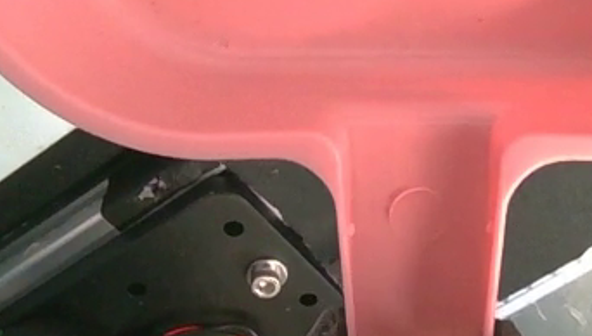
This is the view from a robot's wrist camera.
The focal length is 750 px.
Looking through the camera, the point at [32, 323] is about 26 cm away.
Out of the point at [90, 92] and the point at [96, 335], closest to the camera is the point at [90, 92].
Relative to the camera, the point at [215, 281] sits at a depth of 26 cm.
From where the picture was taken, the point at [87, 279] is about 26 cm away.
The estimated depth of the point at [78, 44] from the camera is 13 cm.
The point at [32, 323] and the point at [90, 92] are 17 cm apart.
